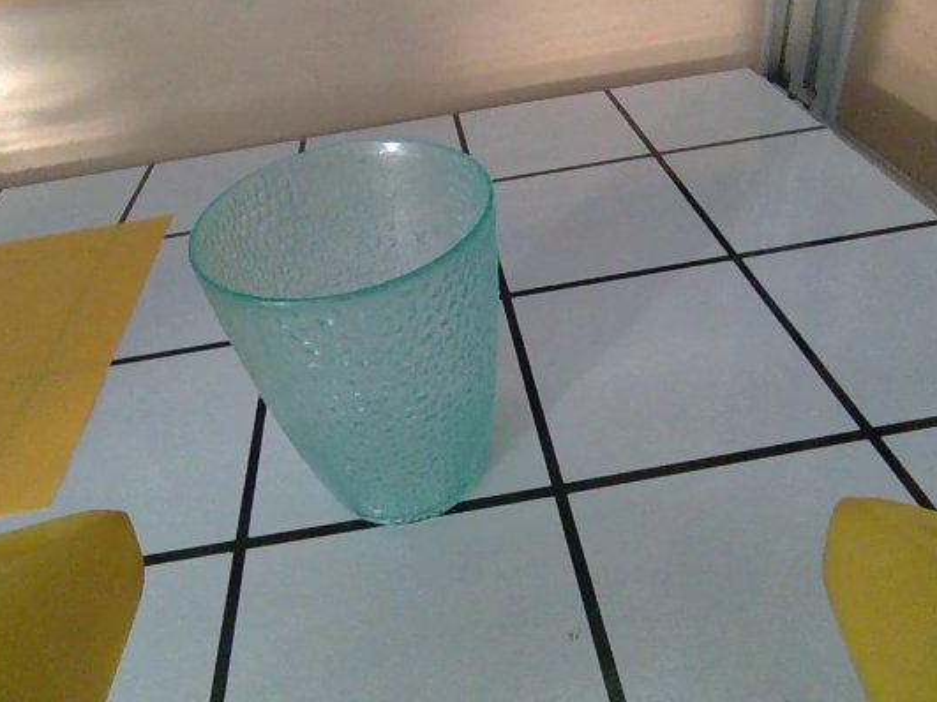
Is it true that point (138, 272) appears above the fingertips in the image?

Yes

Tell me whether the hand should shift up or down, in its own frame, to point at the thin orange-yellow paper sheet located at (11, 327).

Down

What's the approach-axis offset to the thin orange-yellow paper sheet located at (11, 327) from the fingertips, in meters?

0.213 m

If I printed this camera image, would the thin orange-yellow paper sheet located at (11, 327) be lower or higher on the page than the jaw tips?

Higher

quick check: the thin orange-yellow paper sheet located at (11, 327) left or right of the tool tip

Left

